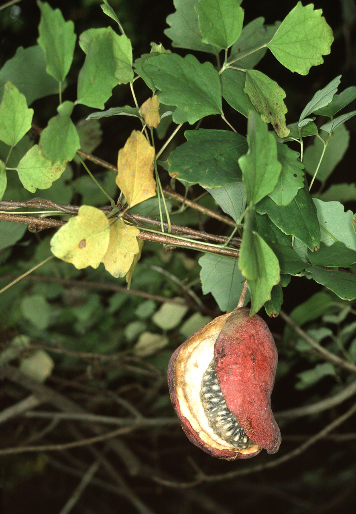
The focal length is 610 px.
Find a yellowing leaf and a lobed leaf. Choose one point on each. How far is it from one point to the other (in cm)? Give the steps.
Yellowing leaf: at (137, 169), depth ≈ 34.0 cm
Lobed leaf: at (259, 161), depth ≈ 31.0 cm
Gap in the image plane ≈ 6.4 cm
Depth gap = 34.0 - 31.0 = 3.0 cm
Total distance = √(gap in the image plane² + depth gap²) = √(6.4² + 3.0²) = 7.1 cm
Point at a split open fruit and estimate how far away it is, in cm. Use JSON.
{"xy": [226, 386], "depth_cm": 33.5}
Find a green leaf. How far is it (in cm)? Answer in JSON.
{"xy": [258, 266], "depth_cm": 31.6}
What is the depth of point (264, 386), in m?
0.344
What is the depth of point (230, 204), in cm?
38.6
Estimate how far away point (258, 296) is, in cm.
31.7
